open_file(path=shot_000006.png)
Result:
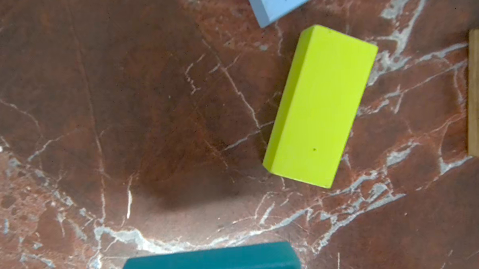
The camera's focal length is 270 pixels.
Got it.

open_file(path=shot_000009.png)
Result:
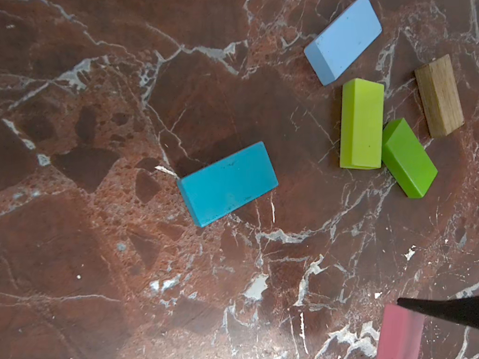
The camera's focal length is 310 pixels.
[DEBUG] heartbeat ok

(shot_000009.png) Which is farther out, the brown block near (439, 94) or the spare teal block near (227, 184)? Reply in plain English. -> That would be the brown block.
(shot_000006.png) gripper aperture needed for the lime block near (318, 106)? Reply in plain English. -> Looks like 3.3 cm.
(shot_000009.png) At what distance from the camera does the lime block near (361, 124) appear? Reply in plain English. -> Its depth is about 23.9 cm.
